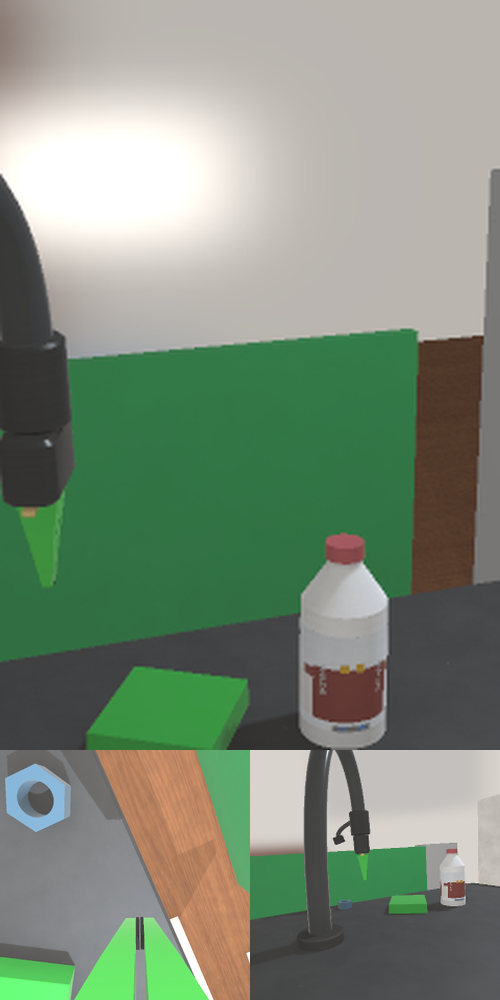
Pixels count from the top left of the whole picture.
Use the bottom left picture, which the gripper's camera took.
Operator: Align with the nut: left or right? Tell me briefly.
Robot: Left!
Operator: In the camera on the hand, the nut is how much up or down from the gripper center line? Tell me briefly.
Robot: 2.6 inches up in the tool frame.
